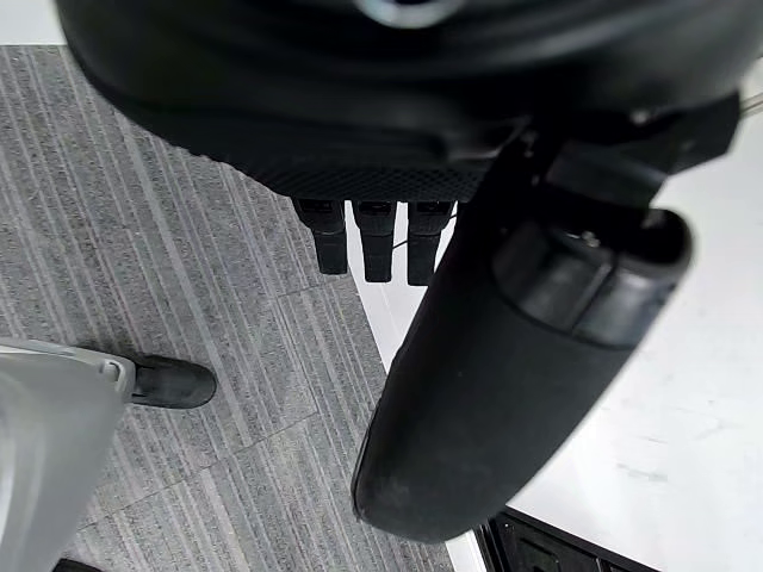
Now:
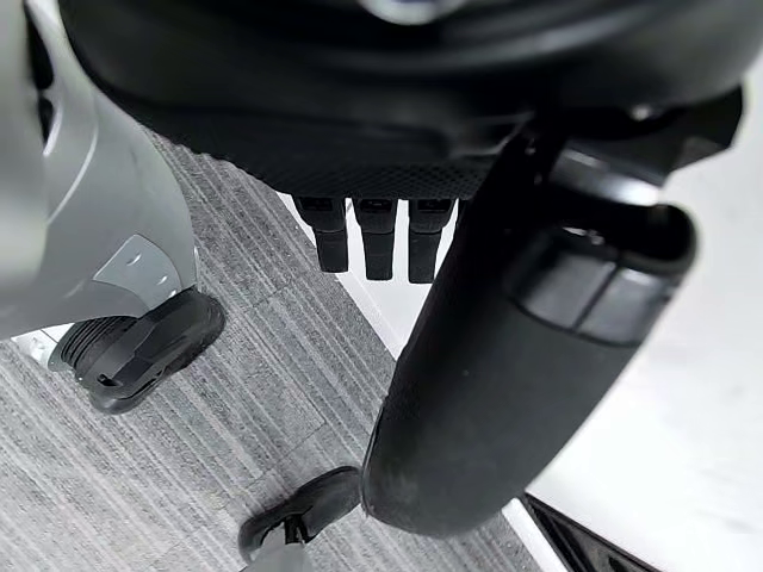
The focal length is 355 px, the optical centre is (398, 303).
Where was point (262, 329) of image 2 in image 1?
[289, 315]
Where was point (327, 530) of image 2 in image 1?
[293, 513]
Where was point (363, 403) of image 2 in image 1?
[352, 403]
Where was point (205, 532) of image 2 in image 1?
[184, 487]
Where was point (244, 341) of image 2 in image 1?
[271, 321]
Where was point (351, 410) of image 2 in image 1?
[340, 406]
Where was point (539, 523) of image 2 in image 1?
[481, 535]
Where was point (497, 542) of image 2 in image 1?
[432, 562]
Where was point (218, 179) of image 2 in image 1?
hidden
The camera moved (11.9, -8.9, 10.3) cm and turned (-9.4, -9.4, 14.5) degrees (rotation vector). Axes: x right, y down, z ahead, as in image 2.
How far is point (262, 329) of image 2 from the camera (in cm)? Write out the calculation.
In image 1: (289, 315)
Lens distortion: small
Without the rotation = (289, 315) rotated by (9.4, 9.4, -14.5) degrees = (349, 277)
Parallax in x = 349 - 262 = 87 px
Pixels from centre = 349 - 398 = -49 px
Depth = (focal length * move right - pixels from centre * move ahead) / parallax = (355 * 11.9 - (-49) * 10.3) / 87 = (4224.5 - (-504.7)) / 87 = 4729.2 / 87 = 54.4 cm
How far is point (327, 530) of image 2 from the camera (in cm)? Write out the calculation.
In image 1: (293, 513)
Lens distortion: small
Without the rotation = (293, 513) rotated by (9.4, 9.4, -14.5) degrees = (402, 448)
Parallax in y = 448 - 530 = -82 px
Pixels from centre = 448 - 303 = 145 px
Depth = (focal length * move down - pixels from centre * move ahead) / parallax = (355 * (-8.9) - 145 * 10.3) / (-82) = (-3159.5 - 1493.5) / (-82) = -4653 / (-82) = 56.7 cm
